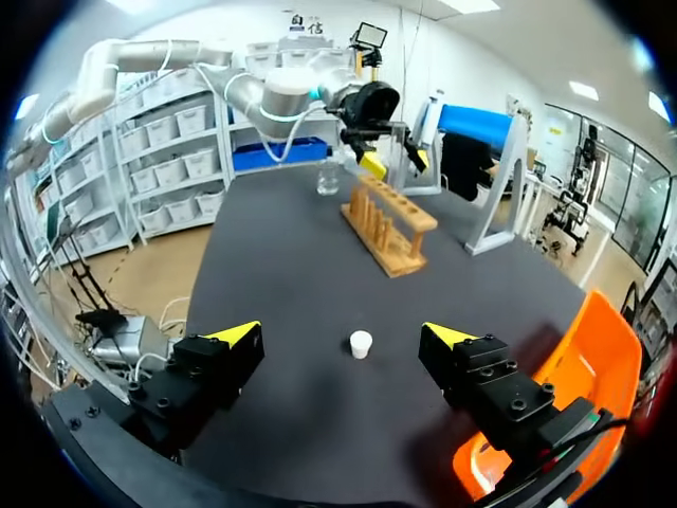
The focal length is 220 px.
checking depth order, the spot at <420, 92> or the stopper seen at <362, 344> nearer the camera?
The stopper seen at <362, 344>.
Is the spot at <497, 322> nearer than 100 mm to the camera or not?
No.
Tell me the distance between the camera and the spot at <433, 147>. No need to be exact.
546 mm.
